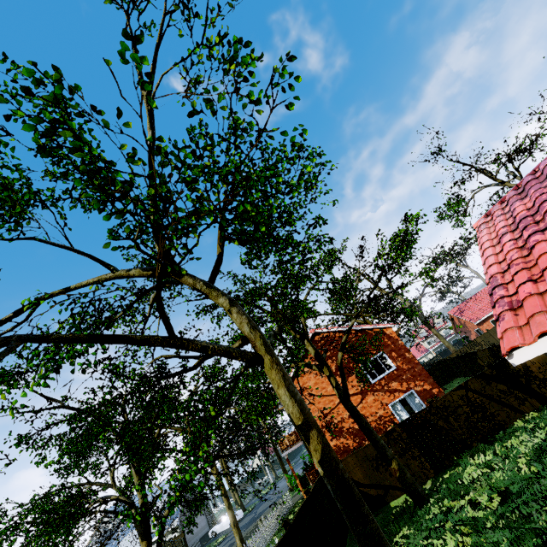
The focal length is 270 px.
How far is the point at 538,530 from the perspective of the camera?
6422mm

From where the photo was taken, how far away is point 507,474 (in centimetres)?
886

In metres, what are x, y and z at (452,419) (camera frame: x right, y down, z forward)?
(8.56, 6.96, 13.07)

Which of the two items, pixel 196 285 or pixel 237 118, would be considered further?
pixel 196 285

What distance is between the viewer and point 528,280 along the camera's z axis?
228 inches

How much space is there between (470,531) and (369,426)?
4414 millimetres

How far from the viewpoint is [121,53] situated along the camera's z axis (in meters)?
3.01

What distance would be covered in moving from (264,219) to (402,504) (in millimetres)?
13953

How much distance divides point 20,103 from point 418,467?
57.9 ft

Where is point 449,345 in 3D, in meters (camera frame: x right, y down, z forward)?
(25.65, 10.50, 39.75)

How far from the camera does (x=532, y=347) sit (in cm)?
495

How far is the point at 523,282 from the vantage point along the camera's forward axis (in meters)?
5.84

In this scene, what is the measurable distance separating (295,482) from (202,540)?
22005 mm

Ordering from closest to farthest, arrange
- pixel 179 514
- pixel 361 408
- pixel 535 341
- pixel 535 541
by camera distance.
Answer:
pixel 535 341
pixel 535 541
pixel 361 408
pixel 179 514

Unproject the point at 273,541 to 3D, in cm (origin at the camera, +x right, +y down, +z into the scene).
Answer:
(-3, 1765, 1802)

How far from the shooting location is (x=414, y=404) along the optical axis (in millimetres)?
18328

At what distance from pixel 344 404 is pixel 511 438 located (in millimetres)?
6709

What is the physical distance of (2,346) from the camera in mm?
4629

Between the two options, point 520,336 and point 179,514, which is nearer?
point 520,336

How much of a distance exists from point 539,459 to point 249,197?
40.4 feet

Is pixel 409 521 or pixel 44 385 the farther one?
pixel 409 521

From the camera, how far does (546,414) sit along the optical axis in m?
11.1

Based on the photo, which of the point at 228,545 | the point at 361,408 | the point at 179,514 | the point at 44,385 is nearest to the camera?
the point at 44,385
